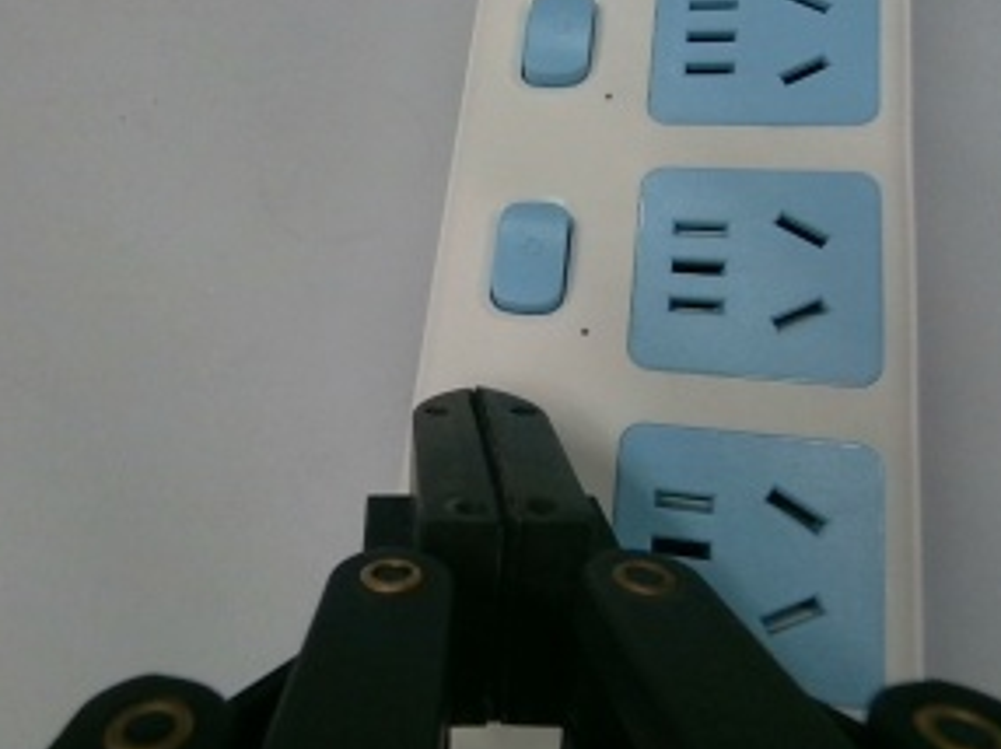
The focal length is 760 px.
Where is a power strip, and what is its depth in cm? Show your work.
Pixel: (677, 278)
Edges: (425, 341), (915, 341)
Size in pixels = 915 - 425 = 490 px
Real size ≈ 6.9 cm
Depth = focal length * real size / size in pixels = 760 * 6.9 / 490 = 10.7 cm
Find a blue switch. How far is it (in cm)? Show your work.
Pixel: (561, 12)
Edges: (526, 38), (593, 38)
Size in pixels = 593 - 526 = 67 px
Real size ≈ 1.1 cm
Depth = focal length * real size / size in pixels = 760 * 1.1 / 67 = 12.5 cm
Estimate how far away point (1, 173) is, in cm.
18.8
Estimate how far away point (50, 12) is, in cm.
20.2
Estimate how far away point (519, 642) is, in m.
0.074
